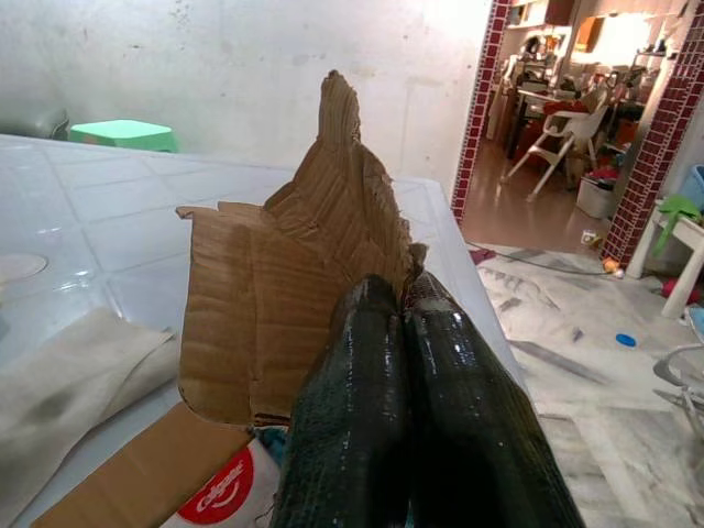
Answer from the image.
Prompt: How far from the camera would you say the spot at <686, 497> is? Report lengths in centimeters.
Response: I'd estimate 105.9 centimeters.

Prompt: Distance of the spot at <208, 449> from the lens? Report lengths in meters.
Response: Somewhere near 0.177 meters.

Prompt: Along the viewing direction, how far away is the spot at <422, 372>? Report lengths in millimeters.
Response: Its depth is about 66 millimeters.

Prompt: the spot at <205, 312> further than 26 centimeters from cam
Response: No.

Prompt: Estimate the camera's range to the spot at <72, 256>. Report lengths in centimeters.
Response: The spot at <72, 256> sits about 36.9 centimeters away.

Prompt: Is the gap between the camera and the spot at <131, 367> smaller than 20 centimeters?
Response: No.

